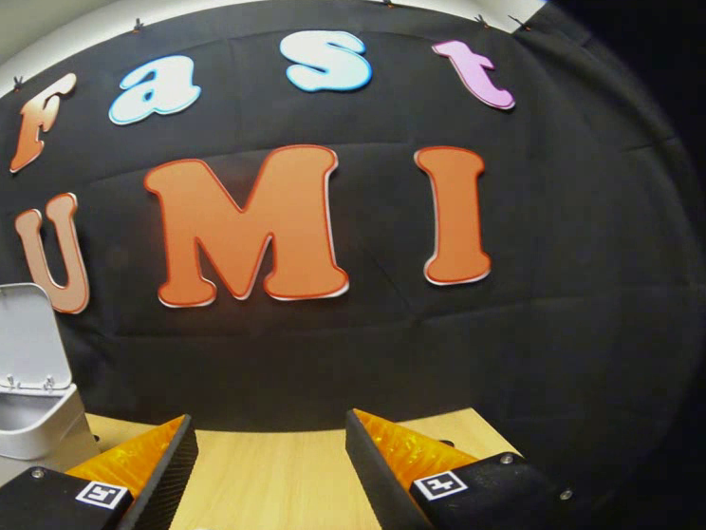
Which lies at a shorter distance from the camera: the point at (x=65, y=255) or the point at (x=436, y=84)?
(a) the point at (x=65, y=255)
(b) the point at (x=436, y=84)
a
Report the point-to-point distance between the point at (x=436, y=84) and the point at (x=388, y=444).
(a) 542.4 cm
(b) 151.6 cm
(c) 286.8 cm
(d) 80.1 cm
d
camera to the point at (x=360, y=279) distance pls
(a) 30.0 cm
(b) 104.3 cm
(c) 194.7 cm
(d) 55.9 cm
d
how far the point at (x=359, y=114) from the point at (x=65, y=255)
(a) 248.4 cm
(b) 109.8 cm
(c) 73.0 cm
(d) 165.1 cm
c
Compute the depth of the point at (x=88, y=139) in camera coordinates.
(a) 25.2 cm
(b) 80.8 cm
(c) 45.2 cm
c
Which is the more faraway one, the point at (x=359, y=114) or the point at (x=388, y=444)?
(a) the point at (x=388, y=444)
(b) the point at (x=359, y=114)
b
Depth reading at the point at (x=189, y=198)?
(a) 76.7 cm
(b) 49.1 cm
b
